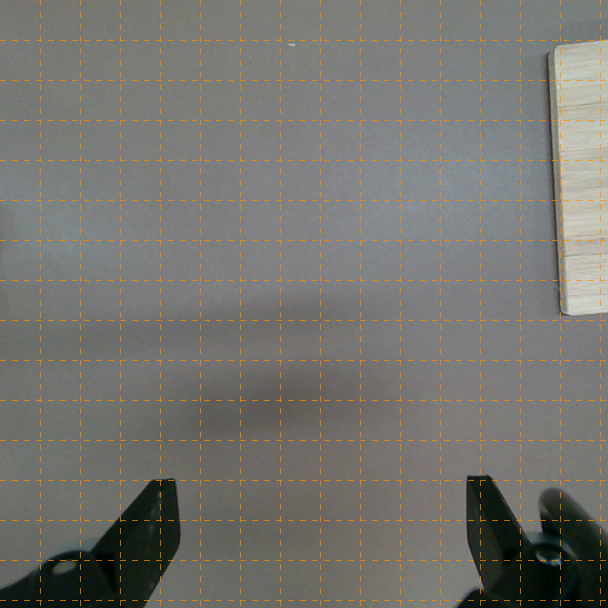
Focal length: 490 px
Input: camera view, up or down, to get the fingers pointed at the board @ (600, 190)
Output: up
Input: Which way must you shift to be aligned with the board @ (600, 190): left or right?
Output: right
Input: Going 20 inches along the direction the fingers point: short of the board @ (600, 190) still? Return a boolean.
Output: False
